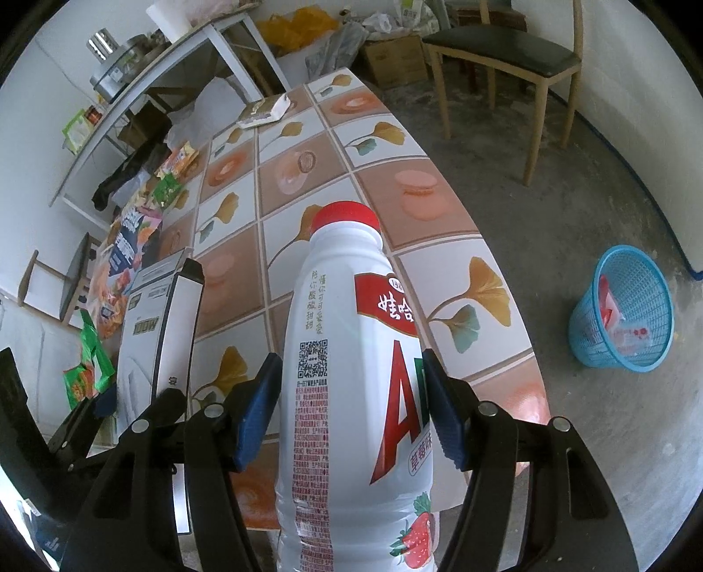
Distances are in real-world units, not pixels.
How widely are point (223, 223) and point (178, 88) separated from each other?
1828mm

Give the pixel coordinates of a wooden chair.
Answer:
[505,53]

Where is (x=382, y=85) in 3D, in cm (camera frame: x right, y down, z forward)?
(17.0, -104.5, 107.6)

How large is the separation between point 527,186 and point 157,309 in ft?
3.066

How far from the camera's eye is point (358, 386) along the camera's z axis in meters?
0.085

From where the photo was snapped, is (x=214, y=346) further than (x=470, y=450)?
Yes

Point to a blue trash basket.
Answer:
(624, 308)

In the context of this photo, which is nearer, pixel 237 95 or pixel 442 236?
pixel 442 236

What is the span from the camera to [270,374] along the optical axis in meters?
0.100

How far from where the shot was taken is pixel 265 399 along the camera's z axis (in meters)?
0.092

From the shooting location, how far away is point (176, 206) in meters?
0.346

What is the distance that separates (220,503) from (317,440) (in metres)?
0.042

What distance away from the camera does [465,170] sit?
766 mm

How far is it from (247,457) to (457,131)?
111.9cm

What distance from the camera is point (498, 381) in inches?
5.34

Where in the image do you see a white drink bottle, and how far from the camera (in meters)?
(347, 352), 0.091 meters

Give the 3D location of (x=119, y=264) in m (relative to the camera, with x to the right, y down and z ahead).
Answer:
(-0.327, -0.038, 0.283)

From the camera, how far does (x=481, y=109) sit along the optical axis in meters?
0.863

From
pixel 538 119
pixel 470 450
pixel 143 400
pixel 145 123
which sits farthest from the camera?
pixel 145 123

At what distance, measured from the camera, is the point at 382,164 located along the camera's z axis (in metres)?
0.228
